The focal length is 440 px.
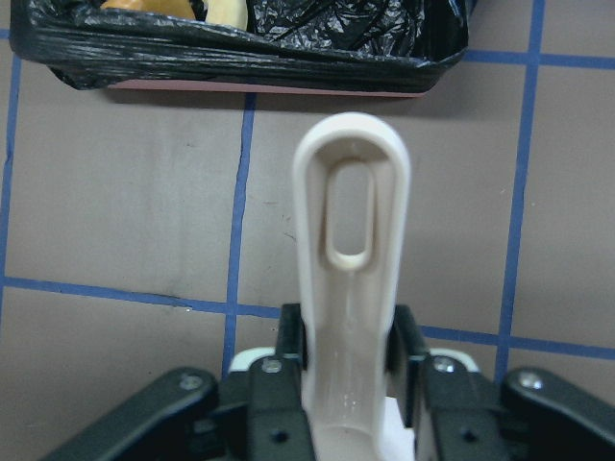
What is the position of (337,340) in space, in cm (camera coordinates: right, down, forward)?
(0.9, 3.7, 14.7)

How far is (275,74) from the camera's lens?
1.072ft

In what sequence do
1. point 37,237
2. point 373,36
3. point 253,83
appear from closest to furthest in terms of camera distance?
point 253,83 < point 373,36 < point 37,237

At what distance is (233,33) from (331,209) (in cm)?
22.3

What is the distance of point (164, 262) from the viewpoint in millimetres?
407

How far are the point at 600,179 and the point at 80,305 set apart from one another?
1.544 feet

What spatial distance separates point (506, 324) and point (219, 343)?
24.7cm

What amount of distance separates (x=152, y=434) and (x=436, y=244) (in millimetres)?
322

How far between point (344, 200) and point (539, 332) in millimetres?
194

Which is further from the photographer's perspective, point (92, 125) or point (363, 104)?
point (92, 125)

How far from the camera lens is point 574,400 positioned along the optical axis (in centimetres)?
9.4

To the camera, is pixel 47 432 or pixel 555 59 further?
pixel 47 432

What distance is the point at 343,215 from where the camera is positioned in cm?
38.6

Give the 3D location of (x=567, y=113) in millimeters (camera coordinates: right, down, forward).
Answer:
(211, -95, 366)

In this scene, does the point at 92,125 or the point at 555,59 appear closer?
the point at 555,59

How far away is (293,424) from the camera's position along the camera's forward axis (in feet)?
0.276

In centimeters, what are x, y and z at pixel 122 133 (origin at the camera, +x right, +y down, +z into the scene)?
(-17.8, -9.0, 41.8)

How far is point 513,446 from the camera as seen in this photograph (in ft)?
0.333

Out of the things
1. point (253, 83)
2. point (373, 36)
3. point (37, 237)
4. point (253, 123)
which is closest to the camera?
point (253, 83)

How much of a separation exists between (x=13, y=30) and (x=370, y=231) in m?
0.337

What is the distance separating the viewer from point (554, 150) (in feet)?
1.201

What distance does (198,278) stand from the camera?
40.2 centimetres

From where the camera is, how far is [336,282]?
0.461 feet
